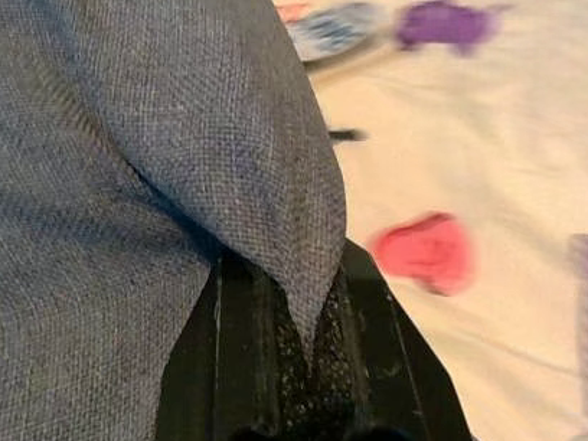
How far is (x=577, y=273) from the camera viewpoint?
416 mm

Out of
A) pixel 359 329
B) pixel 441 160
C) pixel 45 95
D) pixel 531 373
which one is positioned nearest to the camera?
pixel 359 329

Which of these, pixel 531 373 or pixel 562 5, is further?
pixel 562 5

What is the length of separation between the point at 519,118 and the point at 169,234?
1.559 feet

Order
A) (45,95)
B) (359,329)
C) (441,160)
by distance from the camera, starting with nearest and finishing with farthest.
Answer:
(359,329)
(45,95)
(441,160)

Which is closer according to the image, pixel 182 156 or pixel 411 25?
pixel 182 156

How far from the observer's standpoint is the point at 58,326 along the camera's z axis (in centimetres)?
9.0

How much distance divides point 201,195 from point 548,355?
1.170ft

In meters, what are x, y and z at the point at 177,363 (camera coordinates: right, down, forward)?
(-0.014, 0.017, 0.072)

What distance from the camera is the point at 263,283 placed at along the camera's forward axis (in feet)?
0.26

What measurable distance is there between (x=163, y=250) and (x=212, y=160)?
0.82 inches

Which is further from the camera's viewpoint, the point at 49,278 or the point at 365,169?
the point at 365,169

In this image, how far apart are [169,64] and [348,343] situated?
54mm

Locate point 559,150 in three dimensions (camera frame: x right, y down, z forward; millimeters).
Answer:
(209, -57, 484)

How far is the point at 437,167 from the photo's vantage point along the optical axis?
19.63 inches

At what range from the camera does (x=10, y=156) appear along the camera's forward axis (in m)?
0.10

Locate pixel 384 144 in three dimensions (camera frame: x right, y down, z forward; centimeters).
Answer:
(7.9, -6.9, 52.9)

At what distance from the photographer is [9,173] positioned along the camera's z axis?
0.10 meters

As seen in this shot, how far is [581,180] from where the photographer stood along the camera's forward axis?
1.514 ft

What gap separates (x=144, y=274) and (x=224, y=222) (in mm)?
22

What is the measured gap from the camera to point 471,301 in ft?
1.38

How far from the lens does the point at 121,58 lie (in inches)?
3.84
